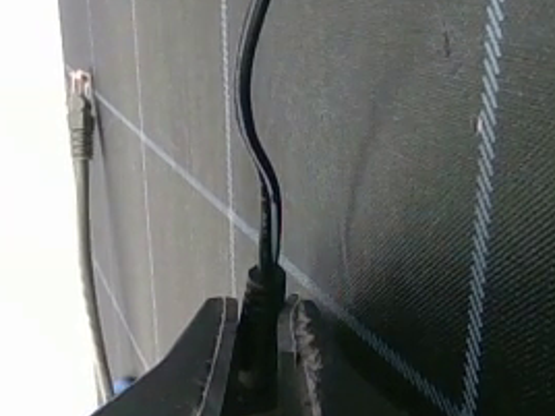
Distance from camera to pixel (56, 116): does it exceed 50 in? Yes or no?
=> No
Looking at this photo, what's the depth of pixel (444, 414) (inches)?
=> Its depth is about 4.5 in.
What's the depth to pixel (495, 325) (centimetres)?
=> It's 10.0 cm away.
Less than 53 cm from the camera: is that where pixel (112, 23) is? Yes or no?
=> Yes
